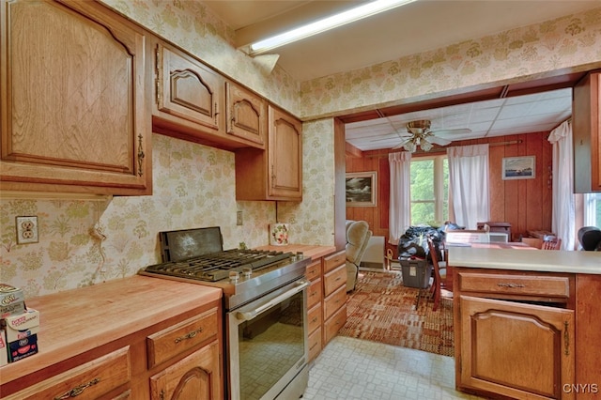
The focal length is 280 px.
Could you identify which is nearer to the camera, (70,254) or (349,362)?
(70,254)

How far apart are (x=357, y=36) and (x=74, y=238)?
210cm

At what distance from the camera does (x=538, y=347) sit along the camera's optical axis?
1694 mm

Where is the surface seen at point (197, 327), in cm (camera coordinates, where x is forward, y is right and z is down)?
(122, -44, 55)

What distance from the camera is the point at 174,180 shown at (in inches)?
73.4

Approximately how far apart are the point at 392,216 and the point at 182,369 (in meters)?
5.01

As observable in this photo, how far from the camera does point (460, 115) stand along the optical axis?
3764 millimetres

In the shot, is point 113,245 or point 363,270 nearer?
point 113,245

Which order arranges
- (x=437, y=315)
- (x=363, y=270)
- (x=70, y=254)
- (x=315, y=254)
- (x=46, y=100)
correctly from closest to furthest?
1. (x=46, y=100)
2. (x=70, y=254)
3. (x=315, y=254)
4. (x=437, y=315)
5. (x=363, y=270)

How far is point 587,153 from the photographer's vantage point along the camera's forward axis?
1897 millimetres

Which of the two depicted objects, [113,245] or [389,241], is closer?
[113,245]

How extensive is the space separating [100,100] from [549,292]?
8.39 feet

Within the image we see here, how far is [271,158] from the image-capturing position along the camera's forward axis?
231cm

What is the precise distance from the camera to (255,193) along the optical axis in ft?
7.54

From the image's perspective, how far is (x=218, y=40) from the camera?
183 centimetres

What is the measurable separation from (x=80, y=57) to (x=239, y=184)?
1.35 metres

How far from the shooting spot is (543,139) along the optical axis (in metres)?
4.64

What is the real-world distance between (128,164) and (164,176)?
0.54 metres

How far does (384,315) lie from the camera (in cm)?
321

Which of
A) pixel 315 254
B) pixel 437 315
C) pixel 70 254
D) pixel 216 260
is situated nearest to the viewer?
pixel 70 254

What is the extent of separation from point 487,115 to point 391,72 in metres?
2.21

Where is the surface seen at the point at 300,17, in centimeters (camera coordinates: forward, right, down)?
(169, 0, -109)

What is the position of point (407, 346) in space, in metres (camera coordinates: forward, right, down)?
(2.51, 0.94, 1.30)
